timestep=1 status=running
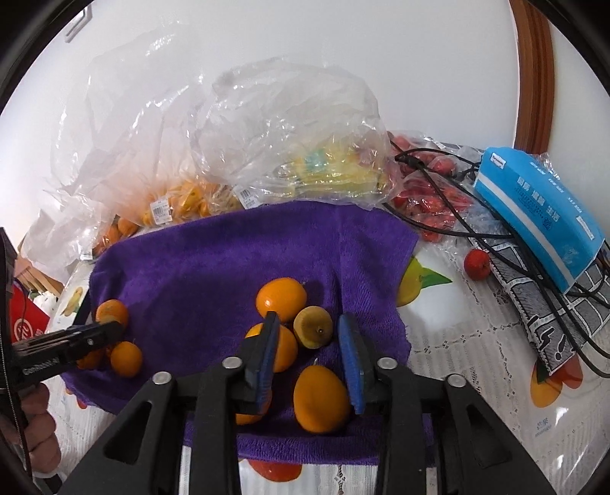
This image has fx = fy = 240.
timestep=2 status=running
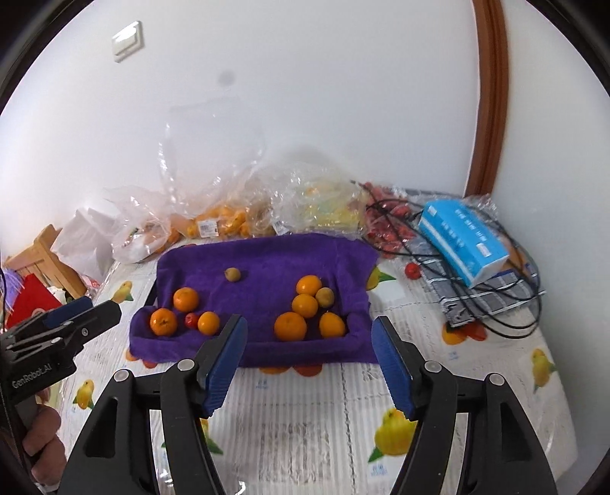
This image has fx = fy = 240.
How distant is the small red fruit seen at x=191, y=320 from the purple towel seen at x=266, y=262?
16.1 centimetres
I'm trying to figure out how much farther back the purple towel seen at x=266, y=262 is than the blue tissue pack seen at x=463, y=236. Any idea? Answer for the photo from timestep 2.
9.9 centimetres
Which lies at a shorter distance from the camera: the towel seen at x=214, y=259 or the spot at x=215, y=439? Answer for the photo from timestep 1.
the spot at x=215, y=439
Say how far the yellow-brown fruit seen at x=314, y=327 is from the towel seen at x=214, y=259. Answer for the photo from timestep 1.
14.6 centimetres
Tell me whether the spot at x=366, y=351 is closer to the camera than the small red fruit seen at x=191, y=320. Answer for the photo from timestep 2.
yes
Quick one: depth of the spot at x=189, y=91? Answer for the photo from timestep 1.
15.2 centimetres
